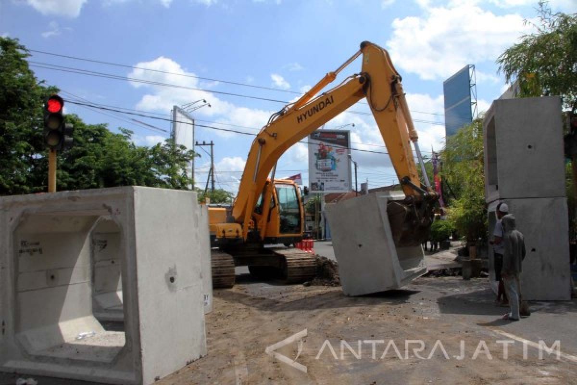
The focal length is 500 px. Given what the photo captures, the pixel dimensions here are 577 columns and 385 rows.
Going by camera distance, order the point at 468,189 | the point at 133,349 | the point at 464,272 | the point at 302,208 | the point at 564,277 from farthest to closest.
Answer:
the point at 468,189 → the point at 302,208 → the point at 464,272 → the point at 564,277 → the point at 133,349

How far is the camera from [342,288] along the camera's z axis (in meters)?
10.7

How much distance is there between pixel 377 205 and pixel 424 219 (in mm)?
1023

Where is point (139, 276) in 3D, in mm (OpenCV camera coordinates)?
(-1500, 846, 5035)

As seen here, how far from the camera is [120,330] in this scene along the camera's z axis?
26.1 ft

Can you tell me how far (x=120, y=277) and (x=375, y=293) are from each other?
512cm

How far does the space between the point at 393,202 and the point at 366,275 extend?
1.53 metres

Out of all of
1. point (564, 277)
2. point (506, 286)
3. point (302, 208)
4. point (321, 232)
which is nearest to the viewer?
point (506, 286)

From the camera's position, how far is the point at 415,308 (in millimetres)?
8562

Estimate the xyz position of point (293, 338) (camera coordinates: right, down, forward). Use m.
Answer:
(0.06, 1.95, 6.69)

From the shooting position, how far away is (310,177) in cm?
4456

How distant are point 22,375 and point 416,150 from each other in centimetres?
736

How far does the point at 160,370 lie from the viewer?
5234 mm

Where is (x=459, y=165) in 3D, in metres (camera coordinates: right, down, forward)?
(6.73, -1.07, 19.62)

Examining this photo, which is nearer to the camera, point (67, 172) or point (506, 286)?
point (506, 286)

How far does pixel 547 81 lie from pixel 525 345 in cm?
821

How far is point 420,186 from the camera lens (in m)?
9.87

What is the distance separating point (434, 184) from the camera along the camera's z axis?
34.1m

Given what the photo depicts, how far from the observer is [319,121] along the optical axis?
38.4 feet

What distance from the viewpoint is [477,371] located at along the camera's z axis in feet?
16.3

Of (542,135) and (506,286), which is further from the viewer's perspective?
(542,135)

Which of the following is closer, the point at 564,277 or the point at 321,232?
the point at 564,277

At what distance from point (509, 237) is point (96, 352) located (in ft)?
19.9
